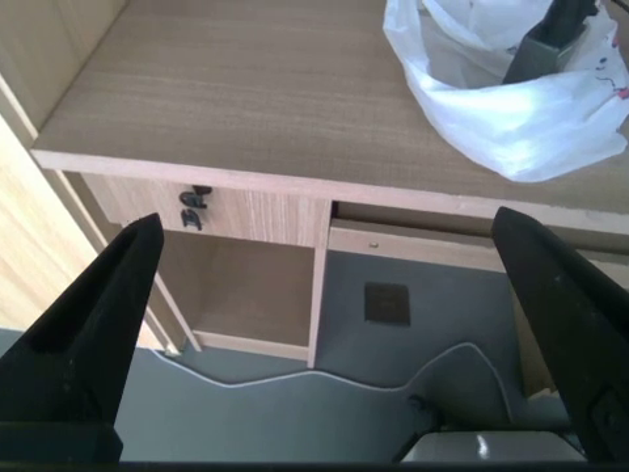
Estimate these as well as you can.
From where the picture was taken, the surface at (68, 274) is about 66.2 cm away.
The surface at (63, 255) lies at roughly 60.9 cm from the camera.
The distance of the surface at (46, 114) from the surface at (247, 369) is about 71.9 cm.
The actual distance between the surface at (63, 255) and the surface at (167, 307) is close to 25.2 cm.
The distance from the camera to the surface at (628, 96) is 42.2 cm.
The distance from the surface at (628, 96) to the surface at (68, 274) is 74.4 cm.
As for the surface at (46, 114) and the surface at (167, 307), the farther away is the surface at (167, 307).
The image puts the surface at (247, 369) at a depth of 99.9 cm.
